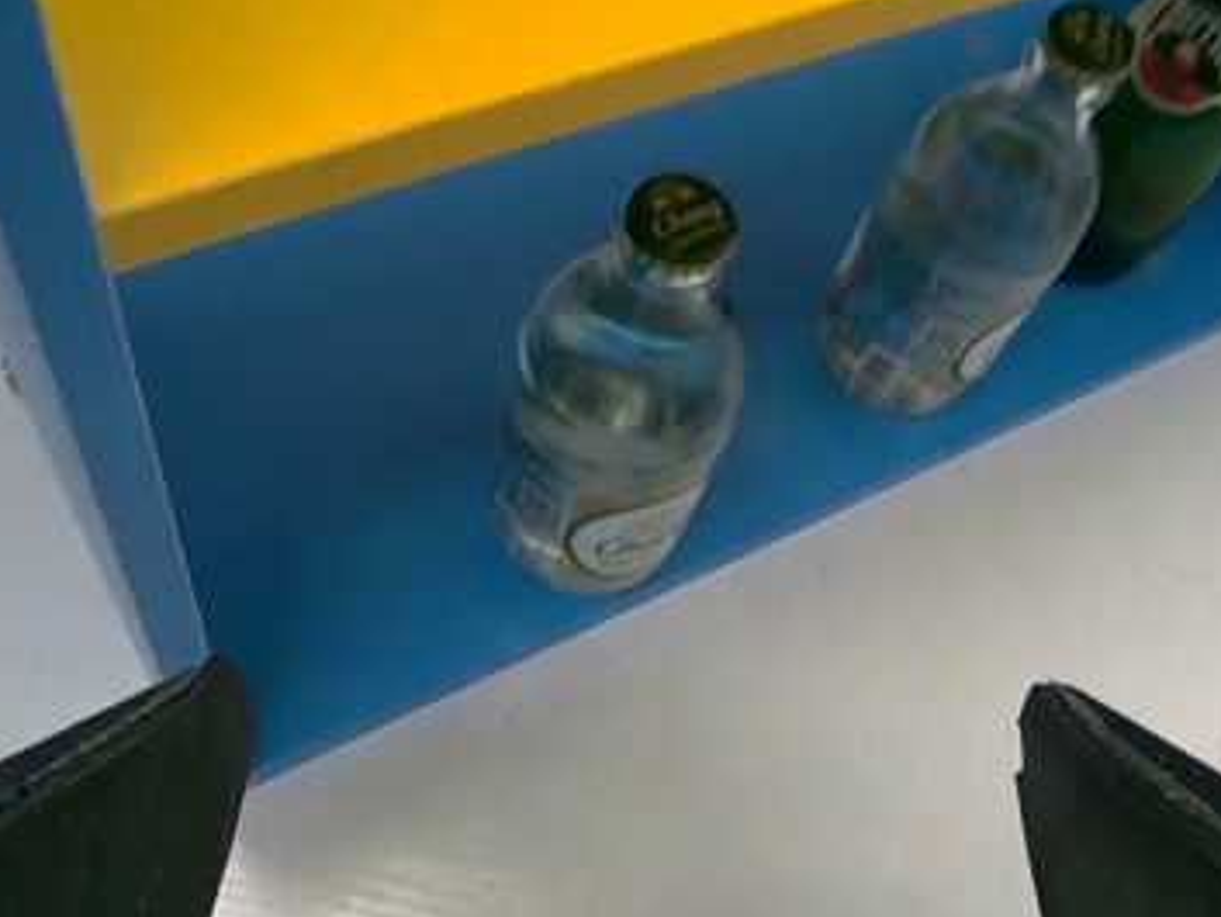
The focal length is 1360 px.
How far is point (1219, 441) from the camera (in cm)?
55.9
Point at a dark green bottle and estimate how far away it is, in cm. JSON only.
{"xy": [1177, 119], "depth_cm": 48.1}
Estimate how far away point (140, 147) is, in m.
0.179
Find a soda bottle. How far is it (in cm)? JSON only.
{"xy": [970, 233], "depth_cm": 42.4}
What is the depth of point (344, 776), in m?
0.425
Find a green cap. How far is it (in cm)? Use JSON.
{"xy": [676, 223], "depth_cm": 32.0}
